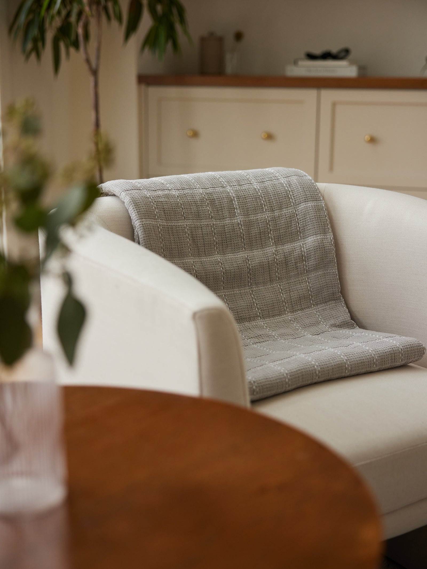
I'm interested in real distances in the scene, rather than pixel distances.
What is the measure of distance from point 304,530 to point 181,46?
2883mm

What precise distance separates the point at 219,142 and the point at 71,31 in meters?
0.72

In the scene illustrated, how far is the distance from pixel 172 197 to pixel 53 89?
172 centimetres

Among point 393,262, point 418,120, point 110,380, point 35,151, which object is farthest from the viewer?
point 418,120

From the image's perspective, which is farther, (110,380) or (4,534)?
(110,380)

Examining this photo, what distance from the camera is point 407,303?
5.00ft

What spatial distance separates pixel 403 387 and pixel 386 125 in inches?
67.6

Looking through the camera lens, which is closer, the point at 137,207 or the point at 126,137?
the point at 137,207

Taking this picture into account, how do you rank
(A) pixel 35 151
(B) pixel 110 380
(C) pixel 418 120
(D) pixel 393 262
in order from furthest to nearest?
1. (C) pixel 418 120
2. (D) pixel 393 262
3. (B) pixel 110 380
4. (A) pixel 35 151

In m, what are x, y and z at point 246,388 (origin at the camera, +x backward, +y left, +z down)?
(-1.03, -0.05, 0.15)

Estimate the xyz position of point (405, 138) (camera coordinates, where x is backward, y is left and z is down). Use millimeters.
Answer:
(-2744, -751, -569)

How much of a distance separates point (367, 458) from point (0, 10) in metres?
2.33

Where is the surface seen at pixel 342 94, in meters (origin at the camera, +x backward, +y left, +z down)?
(-2.76, -0.51, -0.75)

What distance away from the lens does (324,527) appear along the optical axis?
0.61m

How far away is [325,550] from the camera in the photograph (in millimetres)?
580

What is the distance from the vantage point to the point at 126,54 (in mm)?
2865

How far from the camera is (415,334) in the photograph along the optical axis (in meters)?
1.52

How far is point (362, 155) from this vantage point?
9.17 ft

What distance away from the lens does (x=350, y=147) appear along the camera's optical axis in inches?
110

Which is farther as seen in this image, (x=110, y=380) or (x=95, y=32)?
(x=95, y=32)

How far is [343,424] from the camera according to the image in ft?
3.66

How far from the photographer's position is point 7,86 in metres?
2.75

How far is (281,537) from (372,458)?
0.51 m
